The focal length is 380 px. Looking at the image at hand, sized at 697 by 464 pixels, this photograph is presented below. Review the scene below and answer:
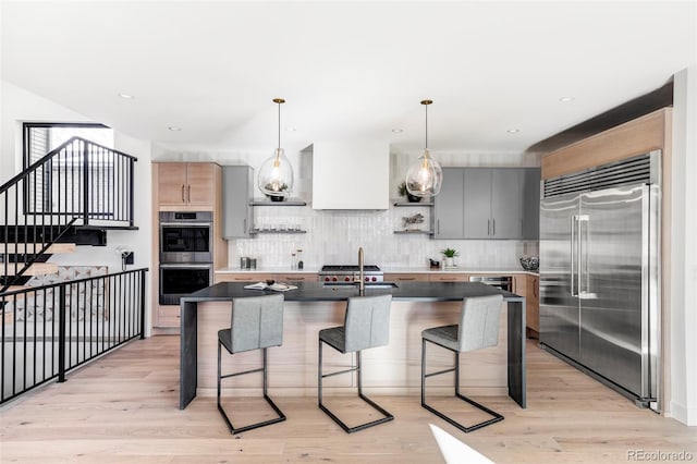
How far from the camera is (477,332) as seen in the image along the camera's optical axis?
8.79 ft

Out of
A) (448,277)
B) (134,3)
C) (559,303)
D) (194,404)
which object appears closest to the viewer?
(134,3)

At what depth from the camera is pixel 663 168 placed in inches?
110

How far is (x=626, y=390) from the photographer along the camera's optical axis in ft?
10.1

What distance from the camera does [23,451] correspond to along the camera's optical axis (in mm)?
2326

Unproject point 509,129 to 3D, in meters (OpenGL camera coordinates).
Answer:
(1.86, 1.19, -4.36)

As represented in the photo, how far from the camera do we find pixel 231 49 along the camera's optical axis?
2455 millimetres

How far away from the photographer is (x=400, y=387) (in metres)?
3.16

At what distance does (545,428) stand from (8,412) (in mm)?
3912

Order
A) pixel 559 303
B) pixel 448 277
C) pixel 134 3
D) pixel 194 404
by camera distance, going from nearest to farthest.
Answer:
pixel 134 3, pixel 194 404, pixel 559 303, pixel 448 277

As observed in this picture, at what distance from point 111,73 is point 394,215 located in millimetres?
3813

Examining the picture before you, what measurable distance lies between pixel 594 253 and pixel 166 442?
3.75 meters

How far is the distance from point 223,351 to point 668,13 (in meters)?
3.71

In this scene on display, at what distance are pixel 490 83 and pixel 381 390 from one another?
2.67 metres

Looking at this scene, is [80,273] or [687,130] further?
[80,273]

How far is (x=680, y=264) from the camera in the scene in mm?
2697

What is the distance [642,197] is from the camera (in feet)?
9.48

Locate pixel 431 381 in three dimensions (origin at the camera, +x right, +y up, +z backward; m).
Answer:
(0.70, -1.26, -3.16)

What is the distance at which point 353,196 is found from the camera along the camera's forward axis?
5.06 m

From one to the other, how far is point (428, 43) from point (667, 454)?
9.65 feet

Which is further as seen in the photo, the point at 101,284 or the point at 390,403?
the point at 101,284

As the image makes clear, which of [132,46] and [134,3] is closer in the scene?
[134,3]

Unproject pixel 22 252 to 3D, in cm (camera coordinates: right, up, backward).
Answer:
(-332, -20, -383)
